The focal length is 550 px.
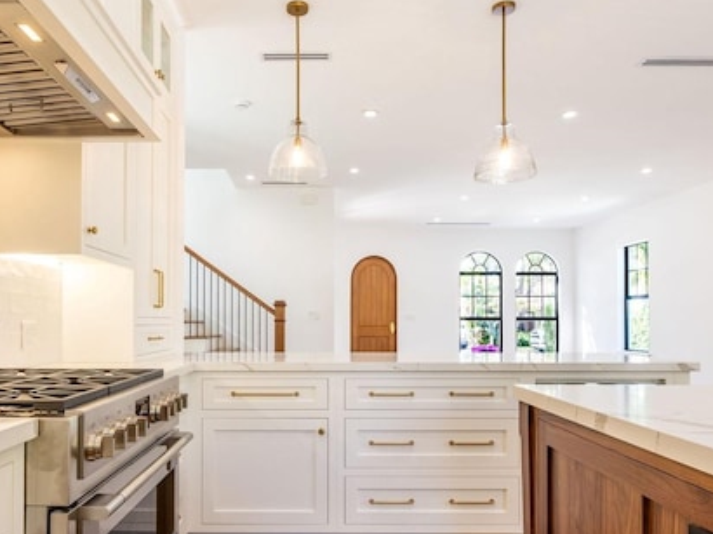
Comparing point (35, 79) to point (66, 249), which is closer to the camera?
point (35, 79)

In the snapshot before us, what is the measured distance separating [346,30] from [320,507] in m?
2.56

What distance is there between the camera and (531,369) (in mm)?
2613

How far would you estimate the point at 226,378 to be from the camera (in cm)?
258

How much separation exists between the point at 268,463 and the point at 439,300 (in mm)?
7966

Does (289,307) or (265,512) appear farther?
(289,307)

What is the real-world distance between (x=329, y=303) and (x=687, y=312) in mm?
4616

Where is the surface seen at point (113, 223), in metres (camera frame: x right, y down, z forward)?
(-0.93, -0.16, 2.10)

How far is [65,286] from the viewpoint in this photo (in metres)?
2.28

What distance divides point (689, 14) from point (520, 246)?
7.55m

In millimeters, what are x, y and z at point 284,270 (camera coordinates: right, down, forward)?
(-925, 62, 7017)

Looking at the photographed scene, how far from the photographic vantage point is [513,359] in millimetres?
2711

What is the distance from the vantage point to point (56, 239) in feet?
6.00

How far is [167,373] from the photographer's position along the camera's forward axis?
1923 mm

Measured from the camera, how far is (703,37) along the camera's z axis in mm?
3442

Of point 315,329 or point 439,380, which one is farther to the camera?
point 315,329

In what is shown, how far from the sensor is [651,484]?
3.32ft

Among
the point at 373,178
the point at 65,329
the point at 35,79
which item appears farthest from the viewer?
the point at 373,178

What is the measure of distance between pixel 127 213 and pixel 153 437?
1.06m

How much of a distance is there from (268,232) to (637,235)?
5588 millimetres

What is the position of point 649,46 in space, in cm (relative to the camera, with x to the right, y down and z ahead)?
(175, -130, 354)

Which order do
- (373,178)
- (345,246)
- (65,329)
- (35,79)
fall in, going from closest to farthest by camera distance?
(35,79) < (65,329) < (373,178) < (345,246)

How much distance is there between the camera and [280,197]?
23.2 feet
